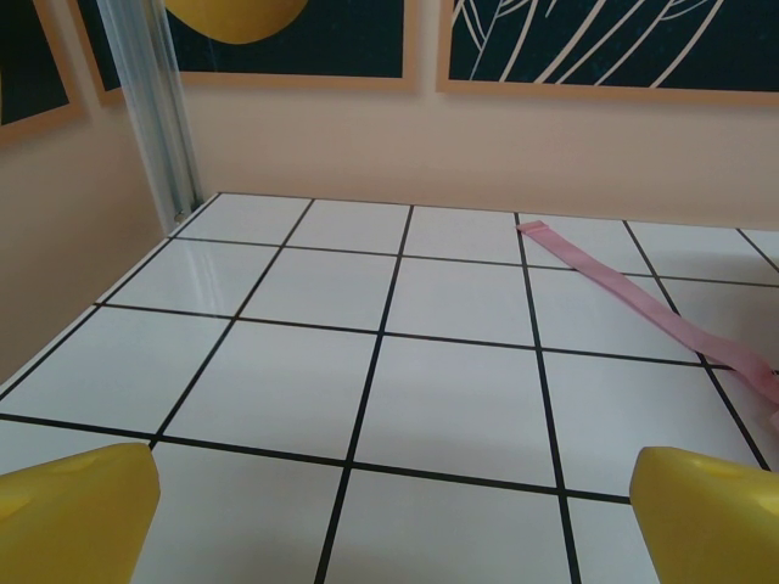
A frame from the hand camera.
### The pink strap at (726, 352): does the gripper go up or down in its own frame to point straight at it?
down

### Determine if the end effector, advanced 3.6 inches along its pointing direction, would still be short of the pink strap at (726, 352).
yes

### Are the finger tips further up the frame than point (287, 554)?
yes

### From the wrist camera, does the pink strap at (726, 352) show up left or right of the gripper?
right

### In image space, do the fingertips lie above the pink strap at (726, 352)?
no

